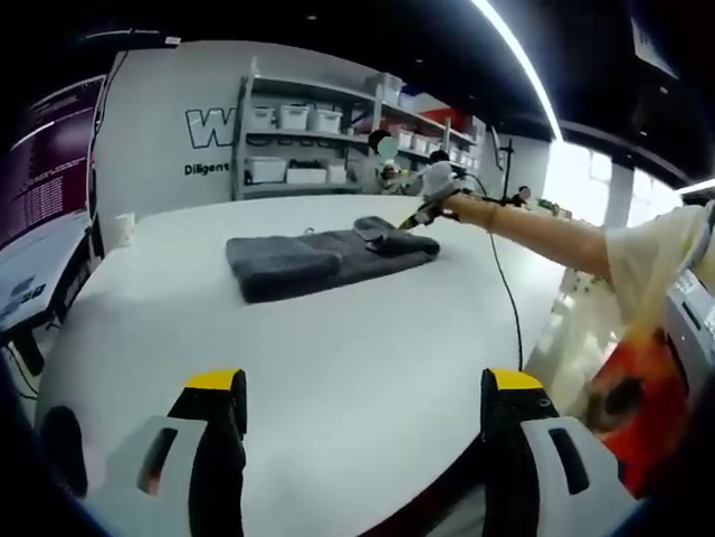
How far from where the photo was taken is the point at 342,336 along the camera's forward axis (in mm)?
261

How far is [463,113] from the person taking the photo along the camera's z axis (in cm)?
416.2

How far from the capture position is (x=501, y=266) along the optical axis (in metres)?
0.527

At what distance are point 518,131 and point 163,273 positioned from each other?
6798mm

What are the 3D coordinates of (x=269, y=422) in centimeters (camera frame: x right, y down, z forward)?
(-7.3, 12.2, 14.8)

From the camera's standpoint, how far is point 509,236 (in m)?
0.426

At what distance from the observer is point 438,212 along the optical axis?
53.0 centimetres

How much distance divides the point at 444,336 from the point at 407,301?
0.281 ft

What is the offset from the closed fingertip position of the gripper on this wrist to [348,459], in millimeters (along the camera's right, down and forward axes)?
(-8, 87, 6)

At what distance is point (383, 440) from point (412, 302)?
8.56 inches

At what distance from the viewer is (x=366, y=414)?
170 millimetres

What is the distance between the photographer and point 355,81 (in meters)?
2.604

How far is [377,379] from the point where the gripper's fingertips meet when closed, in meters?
0.100

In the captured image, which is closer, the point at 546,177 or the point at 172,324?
the point at 172,324

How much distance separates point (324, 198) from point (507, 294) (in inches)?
40.23

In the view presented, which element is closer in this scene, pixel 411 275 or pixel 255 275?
pixel 255 275

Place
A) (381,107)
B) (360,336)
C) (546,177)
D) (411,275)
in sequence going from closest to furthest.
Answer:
(360,336) → (411,275) → (381,107) → (546,177)

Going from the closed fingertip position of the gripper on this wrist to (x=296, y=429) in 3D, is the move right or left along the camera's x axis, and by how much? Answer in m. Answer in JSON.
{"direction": "left", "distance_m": 0.048}

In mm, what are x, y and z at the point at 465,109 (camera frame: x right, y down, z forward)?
(2233, -3436, 3935)

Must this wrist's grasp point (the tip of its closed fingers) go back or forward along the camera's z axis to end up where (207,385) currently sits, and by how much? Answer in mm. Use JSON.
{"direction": "back", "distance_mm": 45}

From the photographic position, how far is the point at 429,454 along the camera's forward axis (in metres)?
0.134

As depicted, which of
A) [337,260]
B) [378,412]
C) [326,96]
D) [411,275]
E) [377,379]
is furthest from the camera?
[326,96]

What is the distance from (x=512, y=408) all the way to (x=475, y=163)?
5.066m

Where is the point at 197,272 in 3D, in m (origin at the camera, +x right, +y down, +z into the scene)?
(-0.292, 0.008, 0.347)

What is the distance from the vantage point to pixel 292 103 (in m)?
2.248

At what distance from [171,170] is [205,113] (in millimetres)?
712

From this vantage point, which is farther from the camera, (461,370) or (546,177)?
(546,177)
